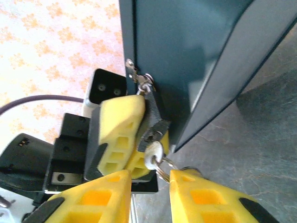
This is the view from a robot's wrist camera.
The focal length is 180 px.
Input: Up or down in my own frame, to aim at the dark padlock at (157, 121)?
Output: Up.
